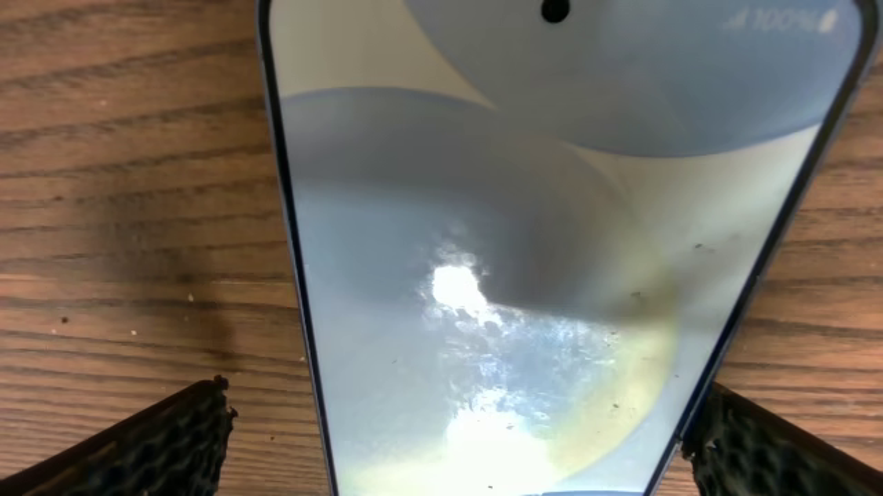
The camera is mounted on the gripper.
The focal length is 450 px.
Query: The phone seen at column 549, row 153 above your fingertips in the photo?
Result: Yes.
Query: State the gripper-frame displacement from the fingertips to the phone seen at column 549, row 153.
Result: Using the gripper's own axes, the move from the fingertips to the phone seen at column 549, row 153 is 0.016 metres right, 0.056 metres up and 0.006 metres back.
